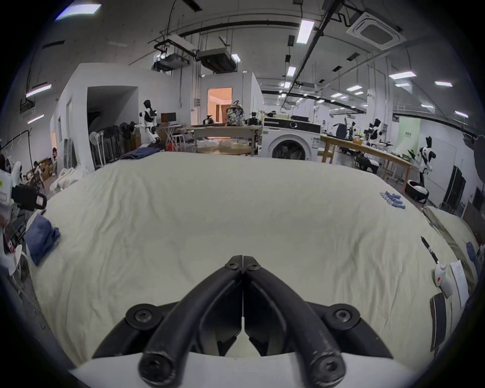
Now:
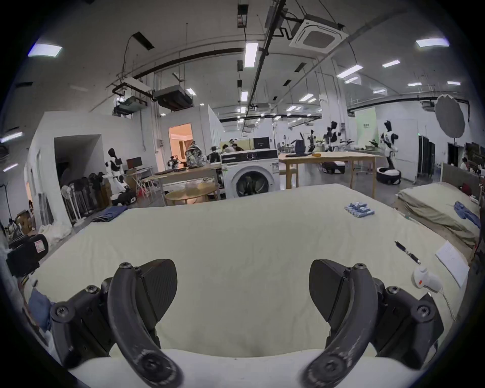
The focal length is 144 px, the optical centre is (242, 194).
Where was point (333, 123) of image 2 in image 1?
[377, 120]
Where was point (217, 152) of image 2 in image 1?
[256, 118]
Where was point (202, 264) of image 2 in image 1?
[240, 202]
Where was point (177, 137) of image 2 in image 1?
[215, 100]
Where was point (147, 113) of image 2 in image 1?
[188, 72]
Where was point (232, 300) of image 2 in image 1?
[272, 241]
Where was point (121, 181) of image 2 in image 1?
[153, 132]
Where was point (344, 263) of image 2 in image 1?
[380, 236]
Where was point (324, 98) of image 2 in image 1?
[372, 94]
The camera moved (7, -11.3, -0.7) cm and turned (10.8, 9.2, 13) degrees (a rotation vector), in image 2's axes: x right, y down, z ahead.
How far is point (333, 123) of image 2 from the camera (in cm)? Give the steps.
In image 1: (377, 120)
Lens distortion: too large to triangulate
Depth by eye ≈ 338.9 cm
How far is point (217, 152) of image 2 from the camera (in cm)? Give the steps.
In image 1: (256, 118)
Lens distortion: too large to triangulate
Depth by eye ≈ 278.8 cm
